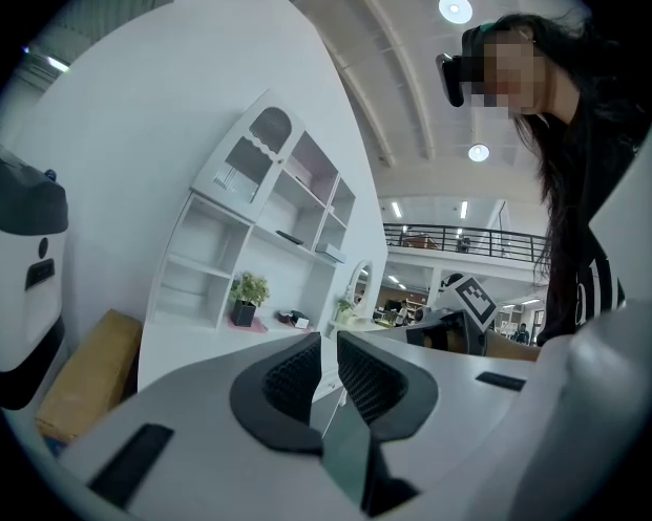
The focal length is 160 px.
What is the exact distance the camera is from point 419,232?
4.666 metres

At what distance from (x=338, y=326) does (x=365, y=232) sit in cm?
128.4

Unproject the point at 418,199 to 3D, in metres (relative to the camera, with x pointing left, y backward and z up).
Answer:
(-3.296, -4.970, 2.175)

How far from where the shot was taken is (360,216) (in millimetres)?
1961

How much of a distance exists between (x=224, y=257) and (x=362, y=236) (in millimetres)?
1693

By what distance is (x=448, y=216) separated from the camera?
16.028 ft

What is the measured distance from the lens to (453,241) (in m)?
4.136

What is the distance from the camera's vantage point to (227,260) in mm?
711

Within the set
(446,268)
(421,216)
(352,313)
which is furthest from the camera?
(421,216)

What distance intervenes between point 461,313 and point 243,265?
3.245 ft

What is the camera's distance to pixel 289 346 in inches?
3.40

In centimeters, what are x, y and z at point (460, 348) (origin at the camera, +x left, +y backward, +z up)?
(-13.3, -11.7, -8.8)

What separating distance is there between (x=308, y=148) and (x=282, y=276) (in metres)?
0.912

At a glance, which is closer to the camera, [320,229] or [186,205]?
[186,205]

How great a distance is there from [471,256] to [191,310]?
5277mm

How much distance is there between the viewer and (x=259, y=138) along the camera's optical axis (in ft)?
1.966

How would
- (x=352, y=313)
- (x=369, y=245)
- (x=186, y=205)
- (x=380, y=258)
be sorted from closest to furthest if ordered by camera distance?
1. (x=186, y=205)
2. (x=352, y=313)
3. (x=369, y=245)
4. (x=380, y=258)

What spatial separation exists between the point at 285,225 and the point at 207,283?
0.620 m

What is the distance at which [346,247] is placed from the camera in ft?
5.816

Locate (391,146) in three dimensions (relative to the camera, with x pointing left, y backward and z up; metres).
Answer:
(-2.152, -4.344, 3.801)

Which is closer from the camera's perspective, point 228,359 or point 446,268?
point 228,359

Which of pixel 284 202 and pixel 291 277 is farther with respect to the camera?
pixel 291 277

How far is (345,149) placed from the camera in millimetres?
1555
